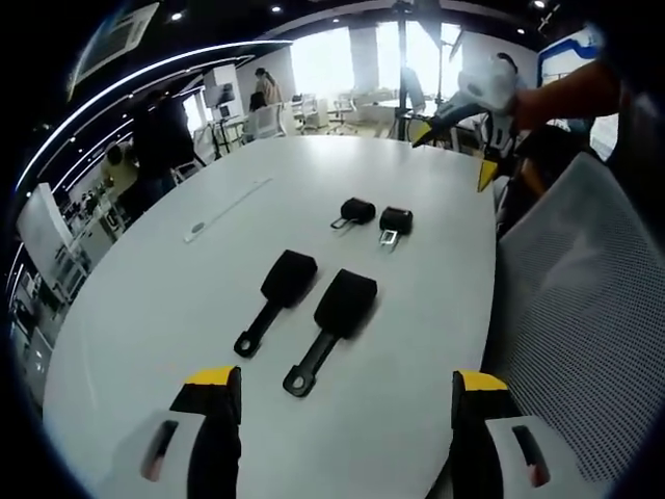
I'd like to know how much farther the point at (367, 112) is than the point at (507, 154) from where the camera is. The point at (367, 112) is 3.197m farther back.
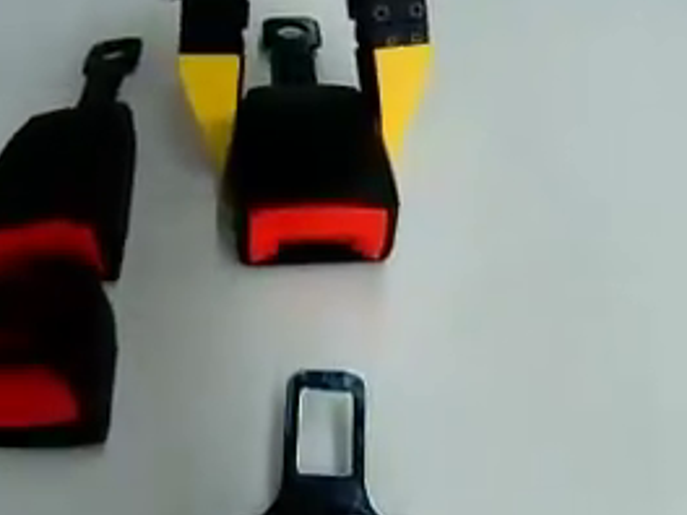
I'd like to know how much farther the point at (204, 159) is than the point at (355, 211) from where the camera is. The point at (204, 159) is 0.046m farther back.
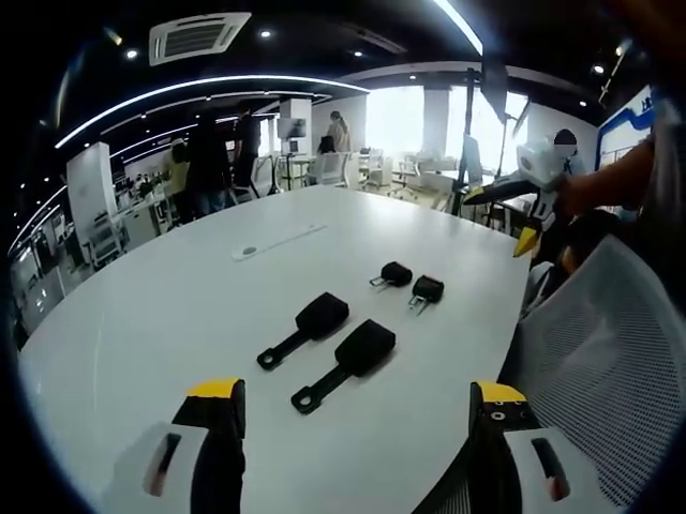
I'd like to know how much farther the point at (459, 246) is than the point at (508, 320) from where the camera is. The point at (459, 246) is 0.246m farther back.
